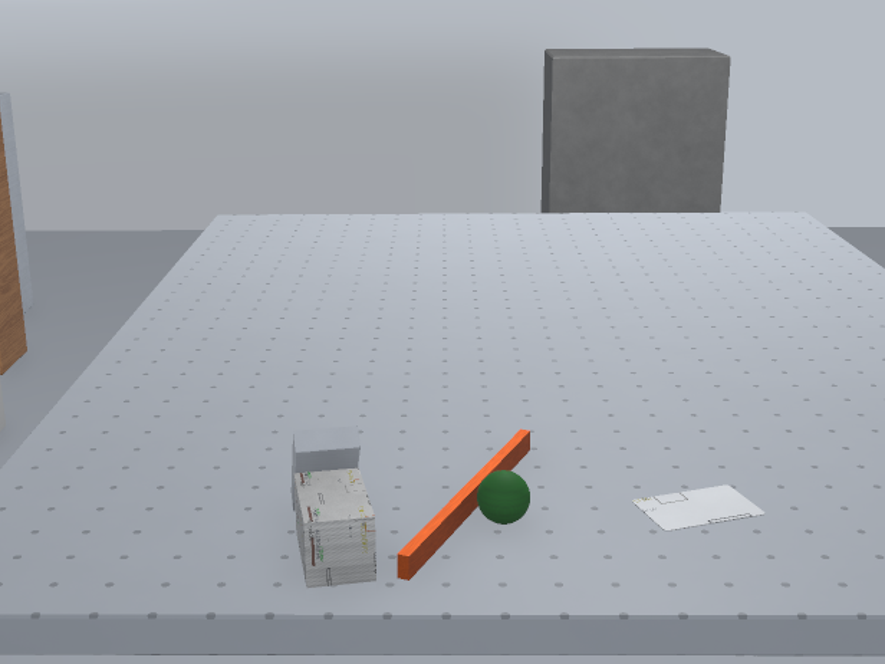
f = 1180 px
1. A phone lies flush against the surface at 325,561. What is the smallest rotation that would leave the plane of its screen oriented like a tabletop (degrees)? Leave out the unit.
90
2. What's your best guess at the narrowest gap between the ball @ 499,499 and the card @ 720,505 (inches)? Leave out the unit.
3.5
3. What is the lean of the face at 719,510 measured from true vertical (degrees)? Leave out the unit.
90
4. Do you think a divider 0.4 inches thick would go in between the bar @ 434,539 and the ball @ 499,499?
Nope.
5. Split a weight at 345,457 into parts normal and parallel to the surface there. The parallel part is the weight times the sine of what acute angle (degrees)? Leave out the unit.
53
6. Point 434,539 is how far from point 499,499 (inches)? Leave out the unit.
2.3
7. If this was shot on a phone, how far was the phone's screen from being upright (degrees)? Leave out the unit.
18
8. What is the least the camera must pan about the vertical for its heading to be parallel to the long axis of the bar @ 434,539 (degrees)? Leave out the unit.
24
